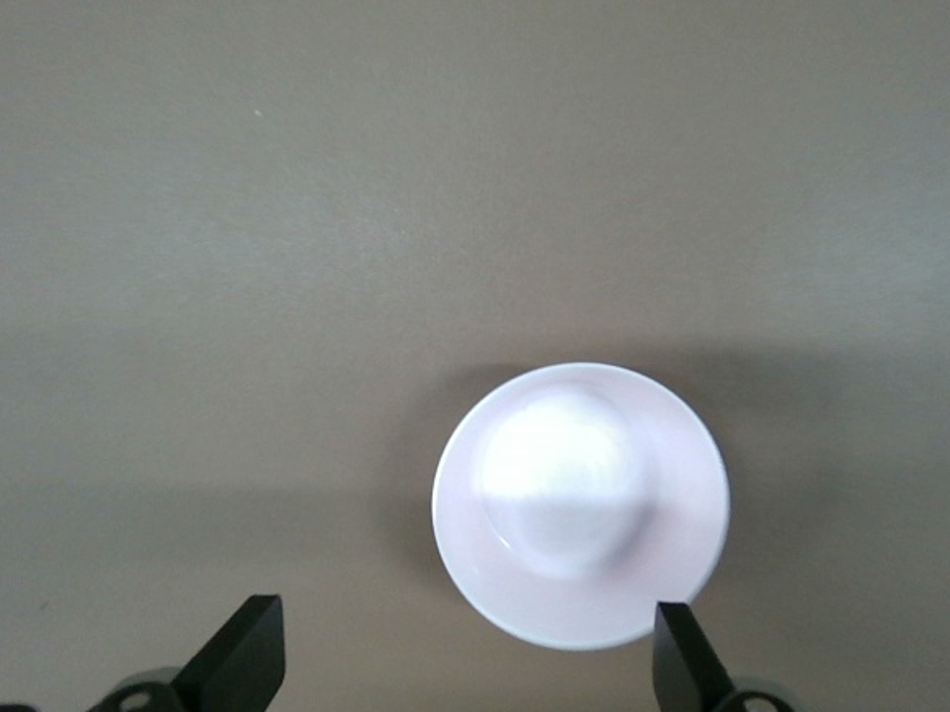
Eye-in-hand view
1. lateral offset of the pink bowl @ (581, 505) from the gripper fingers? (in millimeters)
44 millimeters to the right
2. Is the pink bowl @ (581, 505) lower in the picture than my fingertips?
no
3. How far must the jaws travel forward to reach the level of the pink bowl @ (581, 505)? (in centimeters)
approx. 13.3 centimeters
